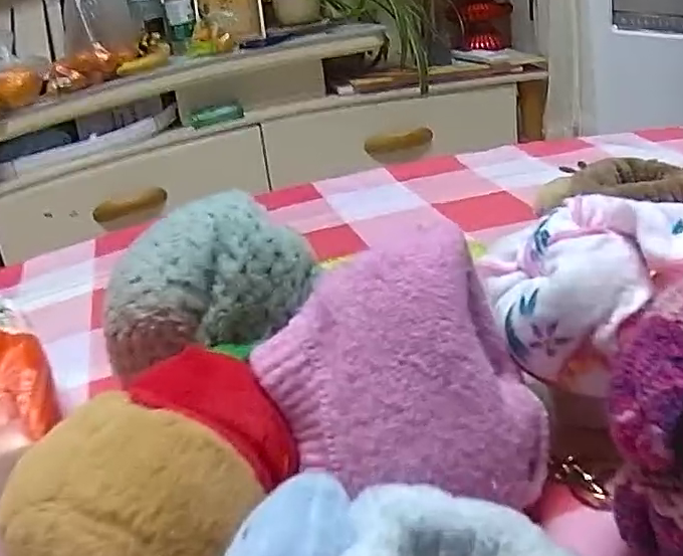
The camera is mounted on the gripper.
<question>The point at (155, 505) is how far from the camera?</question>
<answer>158mm</answer>
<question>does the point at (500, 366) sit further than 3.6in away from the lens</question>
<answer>Yes</answer>
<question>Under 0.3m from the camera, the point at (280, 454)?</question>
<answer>Yes</answer>
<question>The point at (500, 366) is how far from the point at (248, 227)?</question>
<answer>93mm</answer>
